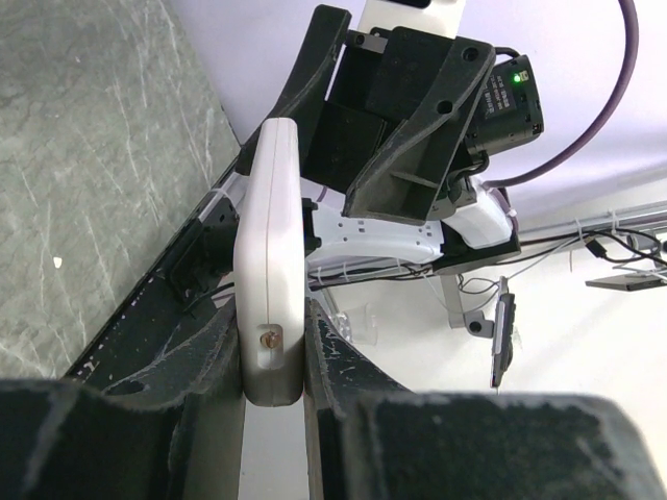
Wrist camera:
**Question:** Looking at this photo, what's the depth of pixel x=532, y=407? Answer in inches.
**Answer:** The depth is 1.4 inches.

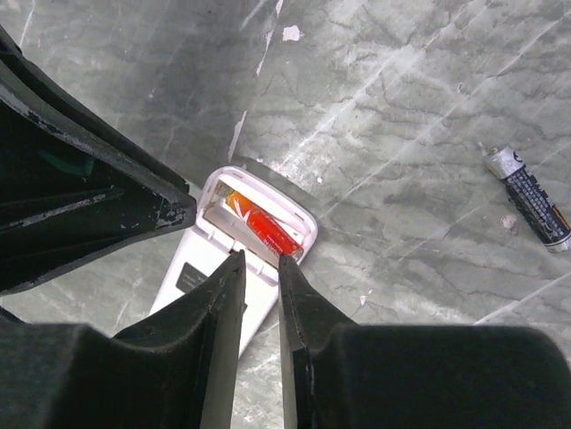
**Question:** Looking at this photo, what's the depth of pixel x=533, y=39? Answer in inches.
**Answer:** The depth is 5.1 inches.

